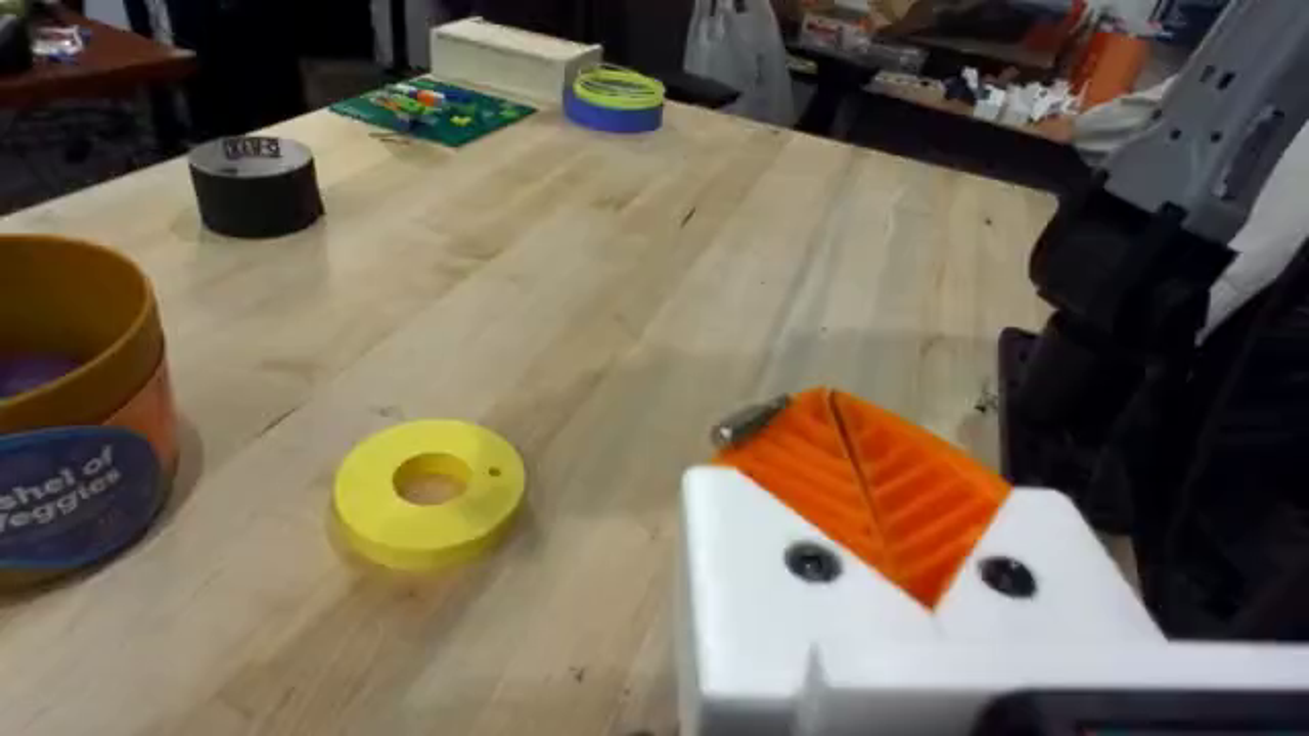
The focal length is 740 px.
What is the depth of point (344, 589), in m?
0.325
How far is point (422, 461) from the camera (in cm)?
37.7
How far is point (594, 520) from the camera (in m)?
0.376
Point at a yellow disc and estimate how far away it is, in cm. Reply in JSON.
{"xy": [405, 534], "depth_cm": 33.4}
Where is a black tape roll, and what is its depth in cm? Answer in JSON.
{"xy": [252, 172], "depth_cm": 54.5}
